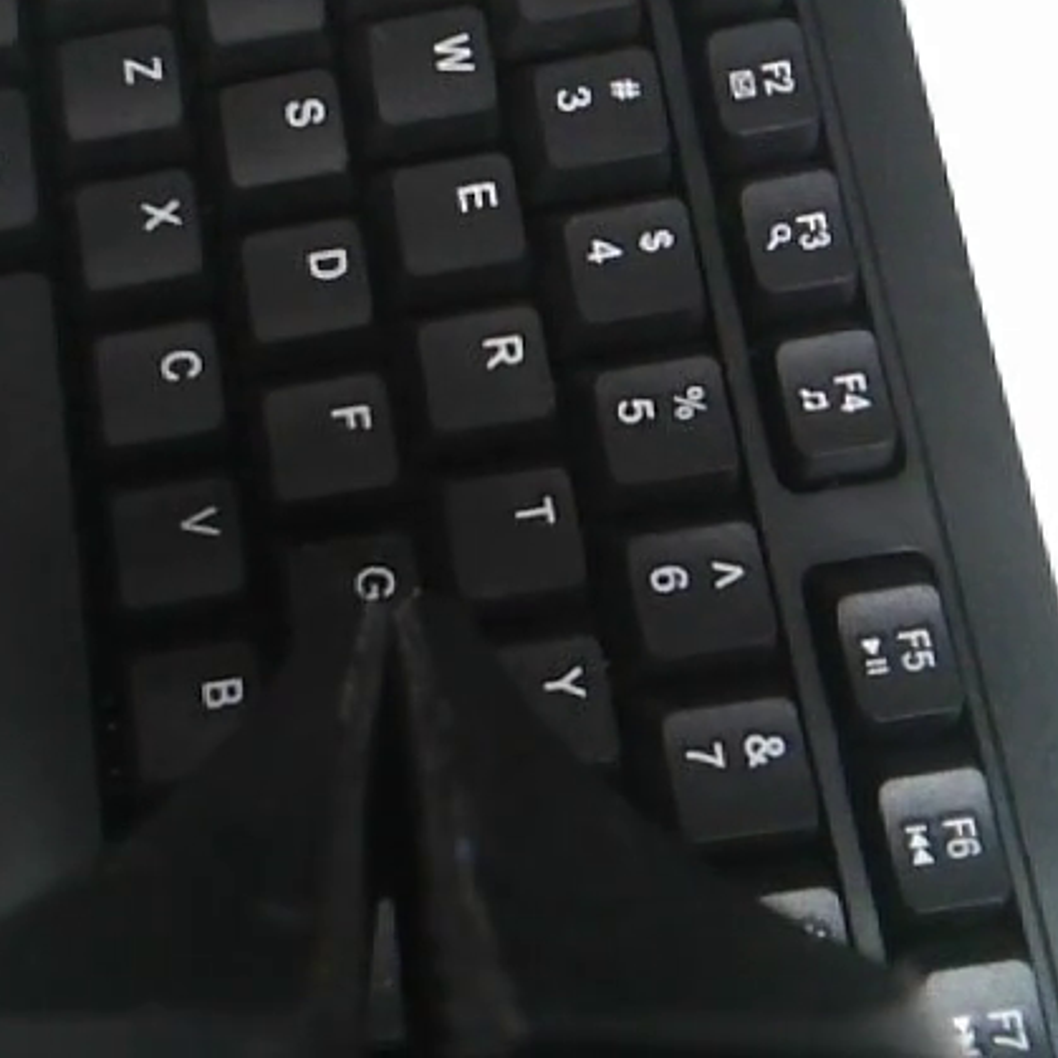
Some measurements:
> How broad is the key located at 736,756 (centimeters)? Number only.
1.4
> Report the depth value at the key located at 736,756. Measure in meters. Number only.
0.131
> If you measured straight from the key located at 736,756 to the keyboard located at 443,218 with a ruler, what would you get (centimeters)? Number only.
6.7
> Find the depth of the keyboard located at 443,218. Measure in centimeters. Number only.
14.6
